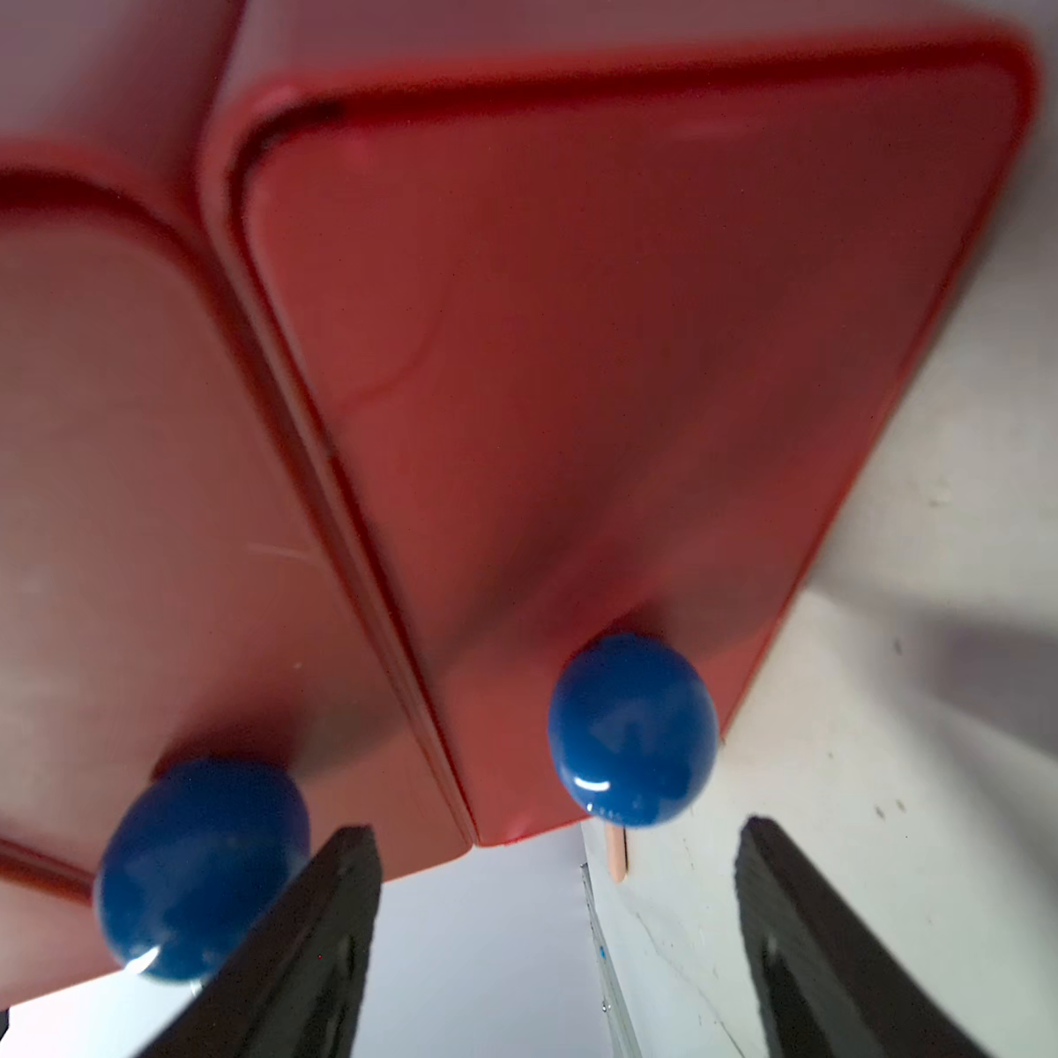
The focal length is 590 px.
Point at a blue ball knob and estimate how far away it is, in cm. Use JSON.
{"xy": [631, 721], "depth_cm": 9.6}
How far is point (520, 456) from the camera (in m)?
0.067
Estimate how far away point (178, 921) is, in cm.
8.5
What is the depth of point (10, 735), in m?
0.080
